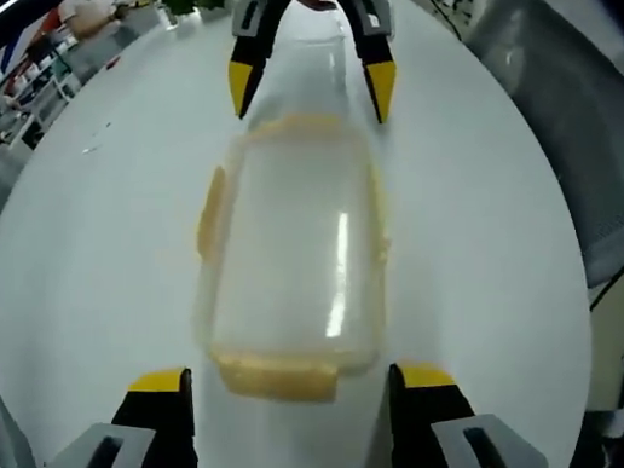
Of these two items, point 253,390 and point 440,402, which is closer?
point 440,402

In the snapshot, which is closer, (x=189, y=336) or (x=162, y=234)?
(x=189, y=336)

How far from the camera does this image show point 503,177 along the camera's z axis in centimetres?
17.0

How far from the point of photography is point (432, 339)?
0.127 m

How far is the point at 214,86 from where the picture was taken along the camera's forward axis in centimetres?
27.5

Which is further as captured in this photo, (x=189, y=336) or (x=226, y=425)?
(x=189, y=336)

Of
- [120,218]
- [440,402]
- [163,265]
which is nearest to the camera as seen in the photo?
[440,402]

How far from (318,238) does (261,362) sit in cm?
8.2

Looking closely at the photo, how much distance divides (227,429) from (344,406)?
0.070 m

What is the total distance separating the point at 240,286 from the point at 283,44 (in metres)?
0.365

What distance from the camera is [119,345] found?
0.456 ft

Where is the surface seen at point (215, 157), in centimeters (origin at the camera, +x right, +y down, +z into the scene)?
(-8.3, -6.8, 20.8)

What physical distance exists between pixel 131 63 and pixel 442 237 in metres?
0.852

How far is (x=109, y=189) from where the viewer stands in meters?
0.217

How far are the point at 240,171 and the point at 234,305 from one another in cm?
10.6

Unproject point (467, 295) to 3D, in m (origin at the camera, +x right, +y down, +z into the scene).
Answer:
(0.097, 0.036, 0.135)

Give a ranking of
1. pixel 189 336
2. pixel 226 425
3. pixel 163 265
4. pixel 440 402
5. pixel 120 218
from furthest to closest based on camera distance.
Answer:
pixel 120 218
pixel 163 265
pixel 189 336
pixel 226 425
pixel 440 402

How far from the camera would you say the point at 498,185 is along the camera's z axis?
167mm

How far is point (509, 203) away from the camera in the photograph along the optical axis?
0.159 m

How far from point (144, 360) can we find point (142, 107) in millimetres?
358

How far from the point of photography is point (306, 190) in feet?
0.587

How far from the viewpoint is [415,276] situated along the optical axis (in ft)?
0.473

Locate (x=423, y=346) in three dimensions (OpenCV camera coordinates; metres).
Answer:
(0.065, 0.062, 0.126)
